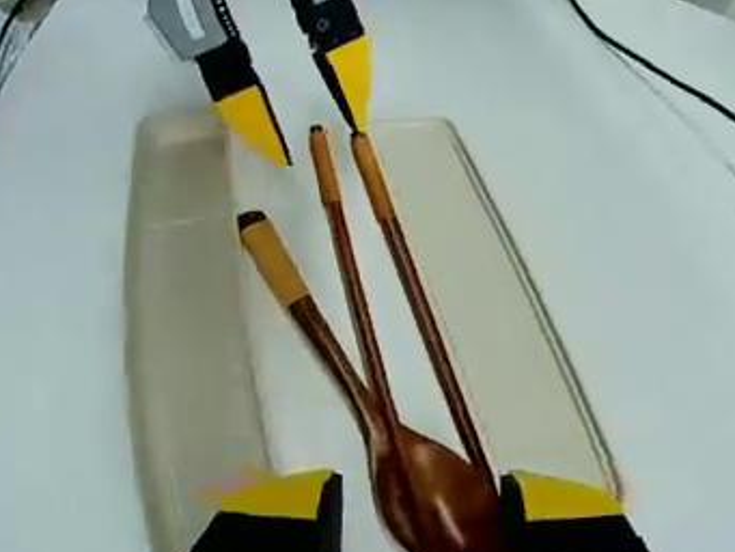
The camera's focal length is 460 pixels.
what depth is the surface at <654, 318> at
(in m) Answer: About 0.208 meters
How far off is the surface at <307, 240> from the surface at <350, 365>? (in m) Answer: About 0.066 meters
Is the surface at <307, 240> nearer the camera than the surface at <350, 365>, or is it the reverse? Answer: The surface at <350, 365>
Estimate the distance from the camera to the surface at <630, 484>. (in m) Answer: About 0.162 meters
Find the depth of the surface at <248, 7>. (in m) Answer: About 0.332 meters
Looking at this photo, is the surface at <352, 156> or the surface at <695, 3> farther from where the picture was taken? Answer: The surface at <695, 3>
